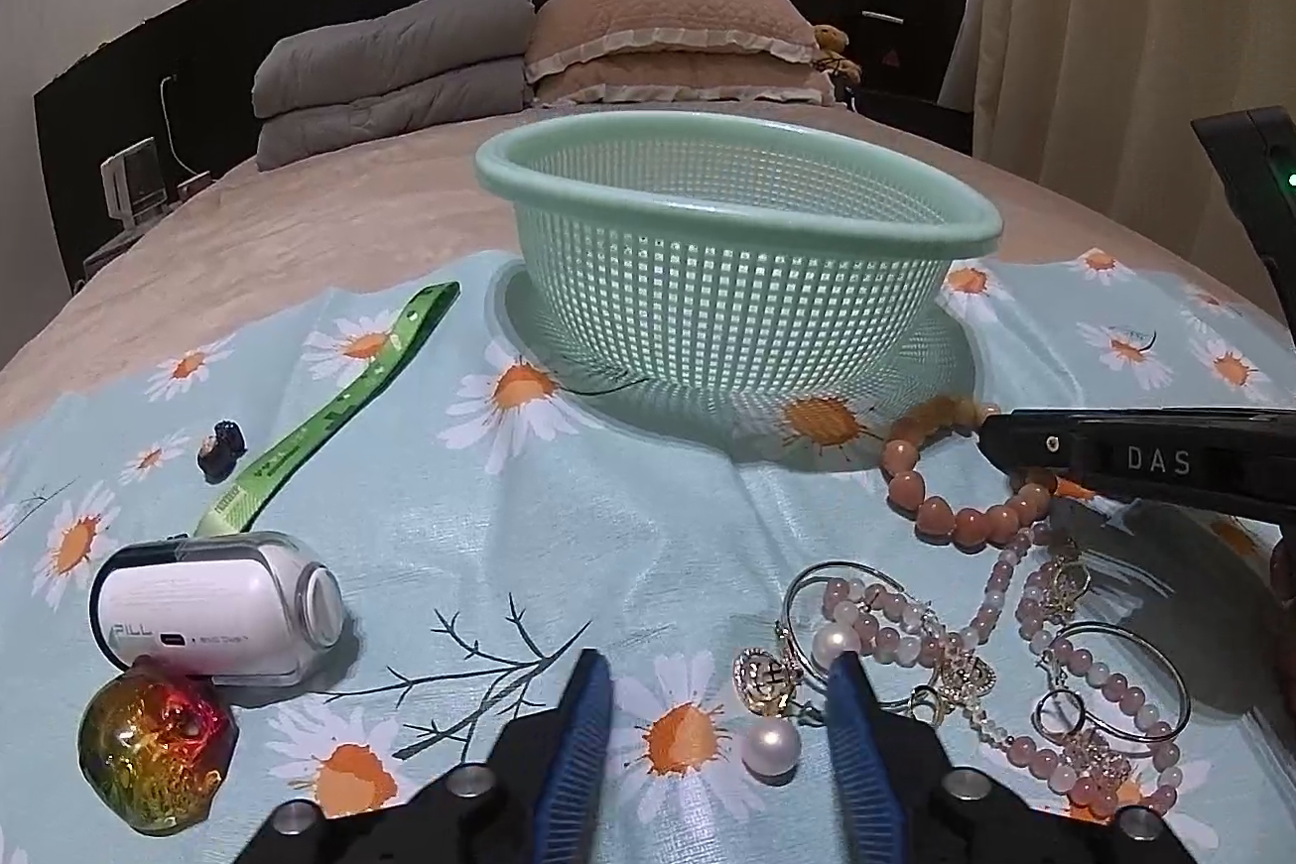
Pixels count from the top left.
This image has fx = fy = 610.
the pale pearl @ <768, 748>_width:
1.2 cm.
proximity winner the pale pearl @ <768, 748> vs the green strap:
The pale pearl.
